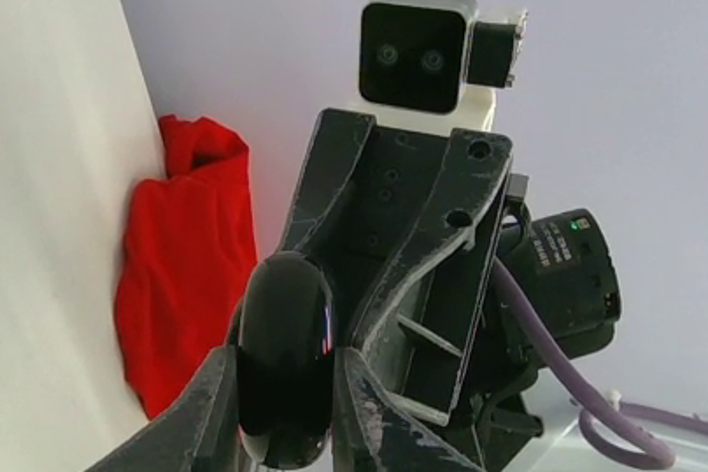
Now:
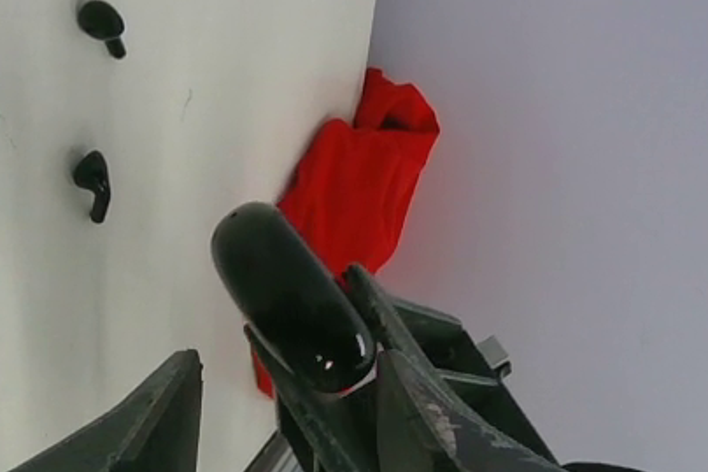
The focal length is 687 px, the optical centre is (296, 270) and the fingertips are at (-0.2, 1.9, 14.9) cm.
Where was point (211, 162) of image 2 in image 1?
[22, 280]
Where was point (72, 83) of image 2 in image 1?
out of view
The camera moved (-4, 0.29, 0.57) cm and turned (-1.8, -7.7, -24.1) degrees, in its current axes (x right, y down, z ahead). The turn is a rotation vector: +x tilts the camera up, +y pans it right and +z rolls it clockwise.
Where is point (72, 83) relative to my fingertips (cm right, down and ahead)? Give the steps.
Same point in image 1: out of view, so can't triangulate
Depth by eye ~ 25.7 cm
Right of the camera = (x - centre x) * depth / focal length = (72 - 296) * 25.7 / 687 = -8.4 cm
Down from the camera = (y - centre y) * depth / focal length = (83 - 270) * 25.7 / 687 = -7.0 cm
Offset = (right, down, depth) - fingertips = (-8.4, -7.0, 25.7) - (-0.2, 1.9, 14.9) = (-8.2, -8.9, 10.8) cm
Between the fingers? no
